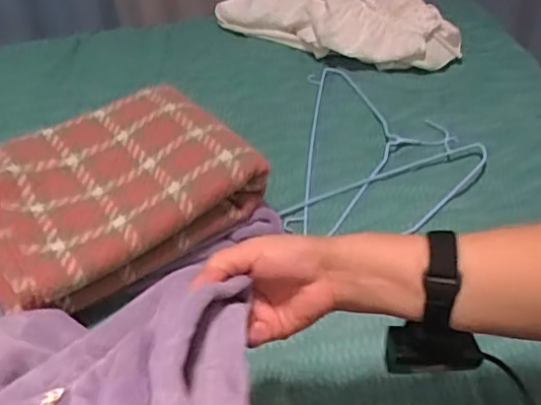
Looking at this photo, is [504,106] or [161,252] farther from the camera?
[504,106]

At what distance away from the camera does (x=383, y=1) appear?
1037 mm

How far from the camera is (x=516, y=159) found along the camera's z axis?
0.83 meters

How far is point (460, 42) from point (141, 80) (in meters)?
0.59

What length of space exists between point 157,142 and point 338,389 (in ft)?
1.23

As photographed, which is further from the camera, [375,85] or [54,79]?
[54,79]

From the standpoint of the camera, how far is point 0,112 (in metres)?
1.07

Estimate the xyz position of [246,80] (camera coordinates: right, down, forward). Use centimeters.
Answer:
(-4.2, -22.1, 109.1)

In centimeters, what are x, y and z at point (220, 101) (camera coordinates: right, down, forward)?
(-8.6, -17.6, 106.1)

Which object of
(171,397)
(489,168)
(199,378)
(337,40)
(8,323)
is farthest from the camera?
(337,40)

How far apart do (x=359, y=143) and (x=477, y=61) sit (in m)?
0.32

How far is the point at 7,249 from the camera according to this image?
0.63 meters

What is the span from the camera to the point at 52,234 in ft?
2.17

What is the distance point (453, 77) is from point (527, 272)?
69.1 cm

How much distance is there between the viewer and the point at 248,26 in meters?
1.18

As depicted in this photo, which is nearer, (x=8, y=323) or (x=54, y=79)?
(x=8, y=323)

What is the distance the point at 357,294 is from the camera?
43.2 centimetres

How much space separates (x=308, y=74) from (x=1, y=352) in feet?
2.26

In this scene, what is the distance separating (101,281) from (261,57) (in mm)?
617

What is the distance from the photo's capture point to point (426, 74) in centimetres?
104.6

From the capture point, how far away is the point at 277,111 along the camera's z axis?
994 mm

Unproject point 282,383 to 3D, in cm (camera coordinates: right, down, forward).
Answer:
(1.3, 18.3, 59.9)

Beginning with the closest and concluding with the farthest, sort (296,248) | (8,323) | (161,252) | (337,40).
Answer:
1. (296,248)
2. (8,323)
3. (161,252)
4. (337,40)
